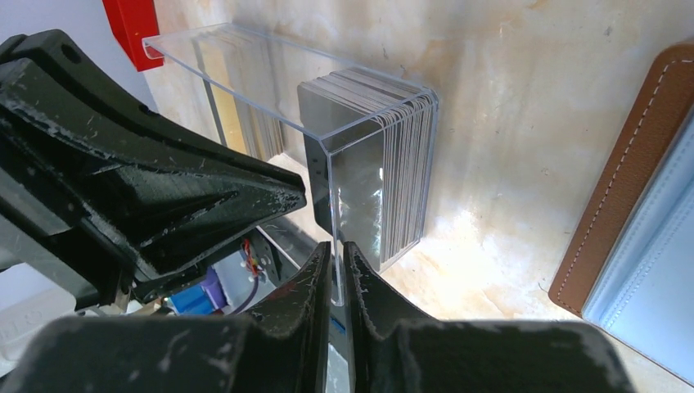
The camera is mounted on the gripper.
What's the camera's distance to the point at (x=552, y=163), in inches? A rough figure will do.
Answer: It's roughly 5 in from the lens.
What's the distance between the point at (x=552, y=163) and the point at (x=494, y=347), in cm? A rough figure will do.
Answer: About 11 cm, straight-line.
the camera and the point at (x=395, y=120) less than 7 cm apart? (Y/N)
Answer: N
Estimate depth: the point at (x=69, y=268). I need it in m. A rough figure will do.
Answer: Its depth is about 0.14 m.
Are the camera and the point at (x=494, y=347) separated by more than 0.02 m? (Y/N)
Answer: Y
